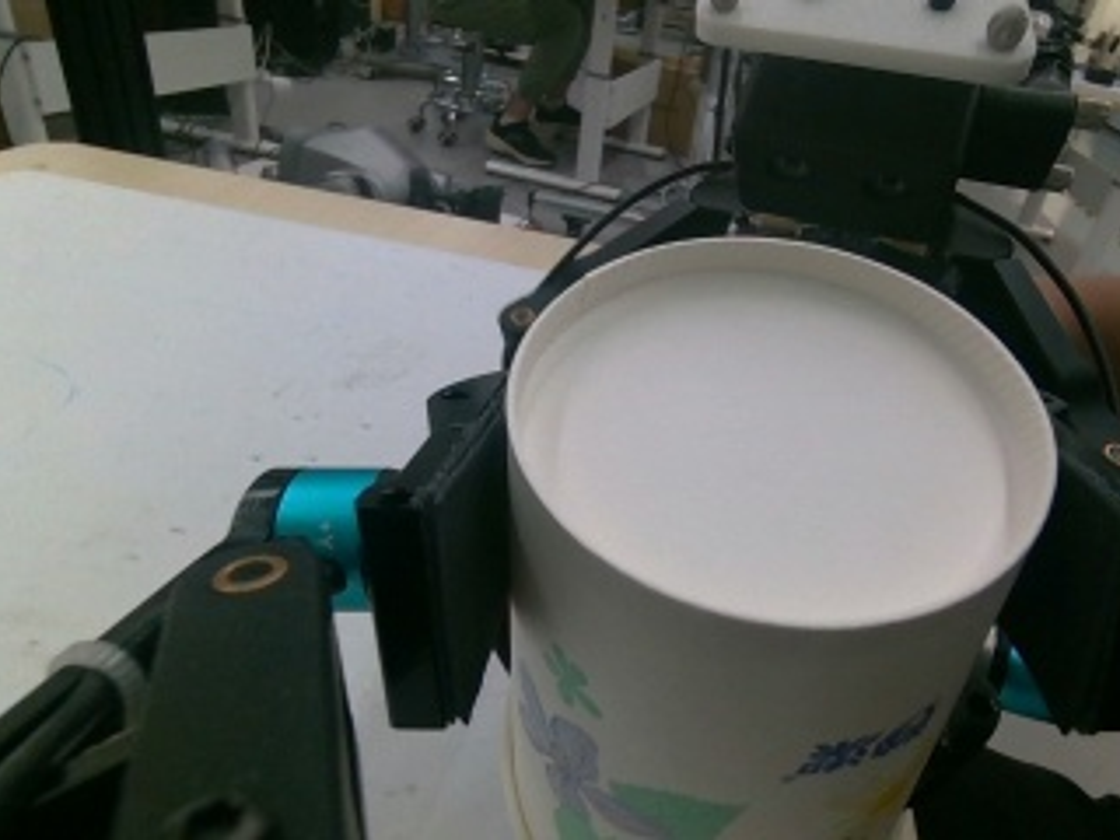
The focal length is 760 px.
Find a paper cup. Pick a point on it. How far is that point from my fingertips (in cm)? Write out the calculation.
Where the fingertips would meet: pixel (733, 469), depth ≈ 11.4 cm
Paper cup: pixel (785, 446), depth ≈ 8.1 cm
Ahead = object depth − fingertip depth = 8.1 − 11.4 = -3.3 cm
Right of the fingertips ≈ 0.3 cm
Down from the fingertips ≈ -0.5 cm
Distance = √(ahead² + right² + down²) = √((-3.3)² + 0.3² + (-0.5)²) = 3.4 cm
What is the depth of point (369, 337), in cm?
36.8
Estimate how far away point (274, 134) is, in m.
2.569
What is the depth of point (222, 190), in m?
0.528
